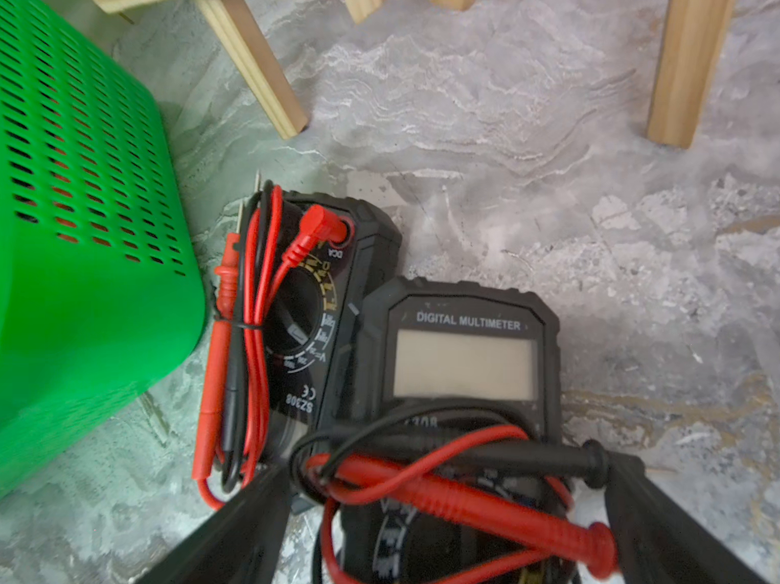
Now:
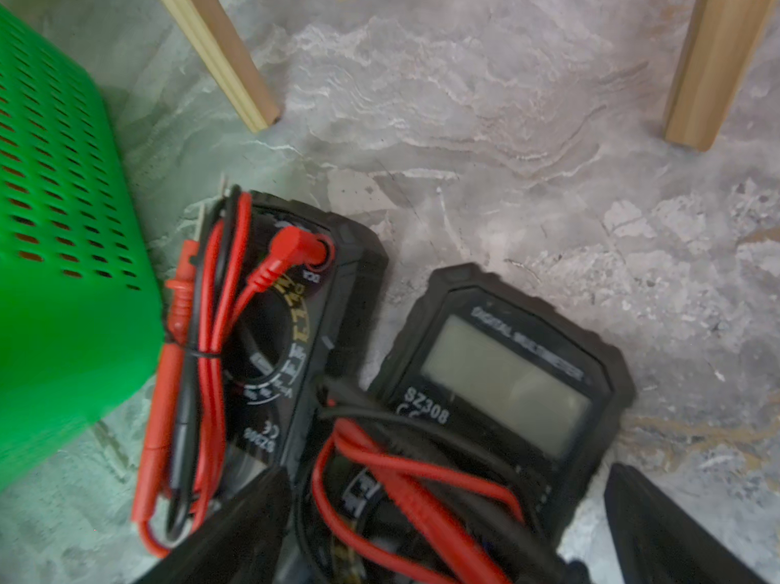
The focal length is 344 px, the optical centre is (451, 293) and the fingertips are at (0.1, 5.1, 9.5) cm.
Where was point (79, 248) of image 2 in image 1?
[139, 237]
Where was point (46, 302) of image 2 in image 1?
[111, 280]
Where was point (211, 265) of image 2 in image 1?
[252, 249]
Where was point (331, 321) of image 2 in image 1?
[355, 289]
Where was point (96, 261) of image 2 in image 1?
[151, 249]
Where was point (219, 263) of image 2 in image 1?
[258, 246]
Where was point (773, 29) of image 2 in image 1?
[753, 35]
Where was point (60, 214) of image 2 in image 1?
[124, 208]
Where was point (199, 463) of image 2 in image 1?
[247, 427]
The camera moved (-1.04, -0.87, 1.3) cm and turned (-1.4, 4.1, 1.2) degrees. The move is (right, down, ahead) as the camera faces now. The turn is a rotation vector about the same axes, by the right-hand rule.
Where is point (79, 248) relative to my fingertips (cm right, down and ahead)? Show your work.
Match in image 1: (139, 237)
Lens distortion: small, but non-square pixels can throw off triangulation
Depth ≈ 14.5 cm
Right of the camera = (x − centre x) × depth ÷ focal length = (79 − 451) × 14.5 ÷ 344 = -15.7 cm
Down from the camera = (y − centre y) × depth ÷ focal length = (248 − 293) × 14.5 ÷ 344 = -1.9 cm
From the fingertips = (right, down, depth) − fingertips = (-15.7, -1.9, 14.5) − (0.1, 5.1, 9.5) = (-15.8, -7.0, 5.0) cm
Is that point where the fingertips would close? no
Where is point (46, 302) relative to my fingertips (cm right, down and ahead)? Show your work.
Match in image 1: (111, 280)
Lens distortion: small
Corrected for the turn = (111, 280) rotated by (1.4, -4.1, -1.2) degrees = (58, 278)
Shift in y = 278 − 302 = -24 px
Pixels from centre = 278 − 293 = -15 px
Depth = (focal length × move down − pixels from centre × move ahead) ÷ shift = (344 × (-0.87) − (-15) × 1.3) ÷ (-24) = (-299.28 − (-19.5)) ÷ (-24) = -279.78 ÷ (-24) = 11.7 cm
Right of the camera = (x − centre x) × depth ÷ focal length = (46 − 451) × 11.7 ÷ 344 = -13.8 cm
Down from the camera = (y − centre y) × depth ÷ focal length = (302 − 293) × 11.7 ÷ 344 = 0.3 cm
From the fingertips = (right, down, depth) − fingertips = (-13.8, 0.3, 11.7) − (0.1, 5.1, 9.5) = (-13.9, -4.8, 2.2) cm
Is that point where the fingertips would close? no
